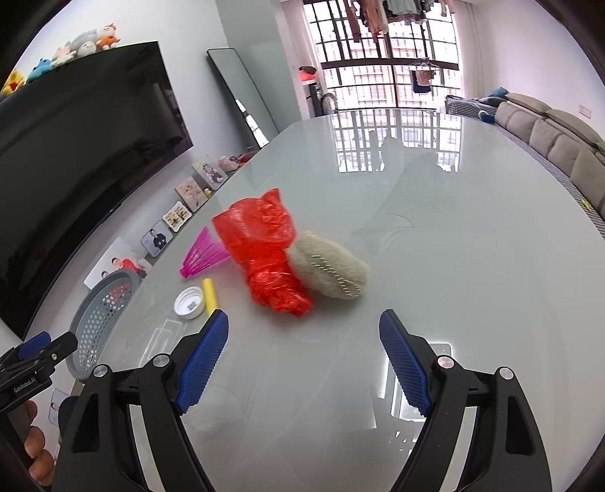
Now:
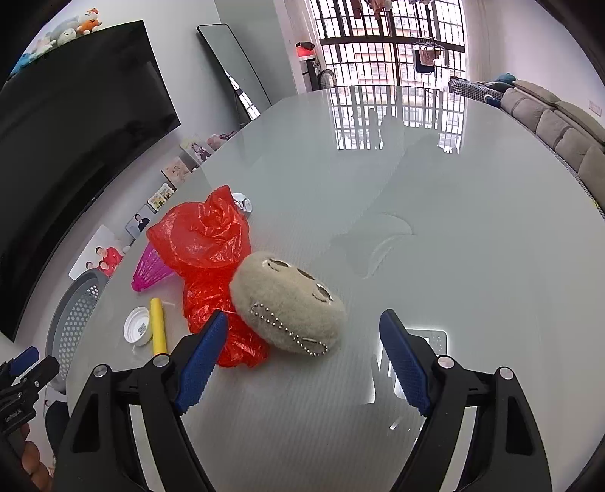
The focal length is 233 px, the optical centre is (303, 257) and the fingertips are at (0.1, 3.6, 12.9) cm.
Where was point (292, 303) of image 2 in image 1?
[337, 255]
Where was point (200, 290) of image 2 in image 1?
[261, 260]
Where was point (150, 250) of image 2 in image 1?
[204, 239]
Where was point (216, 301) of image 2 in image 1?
[274, 266]
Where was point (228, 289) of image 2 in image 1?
[285, 256]
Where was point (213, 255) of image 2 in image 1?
[270, 235]
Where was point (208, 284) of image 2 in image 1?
[267, 255]
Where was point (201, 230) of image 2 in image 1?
[260, 217]
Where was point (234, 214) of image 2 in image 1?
[283, 208]
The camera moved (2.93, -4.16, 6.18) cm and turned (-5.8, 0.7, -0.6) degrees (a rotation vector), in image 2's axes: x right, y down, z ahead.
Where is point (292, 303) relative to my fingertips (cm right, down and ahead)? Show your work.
In image 1: (337, 255)
Lens distortion: small
Corrected for the turn = (337, 255) rotated by (5.8, -0.7, 0.6) degrees = (334, 232)
Disparity in y = 232 − 303 = -71 px
Pixels from centre = 232 − 257 = -25 px
Depth = (focal length × move down − pixels from centre × move ahead) / disparity = (233 × (-4.16) − (-25) × 6.18) / (-71) = (-969.28 − (-154.5)) / (-71) = -814.78 / (-71) = 11.5 cm
Right of the camera = (x − centre x) × depth / focal length = (292 − 303) × 11.5 / 233 = -0.5 cm
Down from the camera = (y − centre y) × depth / focal length = (303 − 257) × 11.5 / 233 = 2.3 cm
From the fingertips = (right, down, depth) − fingertips = (-0.5, 2.3, 11.5) − (0.1, 3.6, 12.9) = (-0.6, -1.3, -1.4) cm
Is that point where the fingertips would close? maybe
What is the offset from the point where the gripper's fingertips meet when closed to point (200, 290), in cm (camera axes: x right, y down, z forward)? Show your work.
In image 1: (261, 260)
Lens distortion: too large to triangulate
Depth by eye ≈ 14.9 cm
Right of the camera ≈ -7.1 cm
Down from the camera ≈ 2.3 cm
From the fingertips = (right, down, depth) − fingertips = (-7.1, 2.3, 14.9) − (0.1, 3.6, 12.9) = (-7.2, -1.3, 2.0) cm
Is that point where the fingertips would close? no
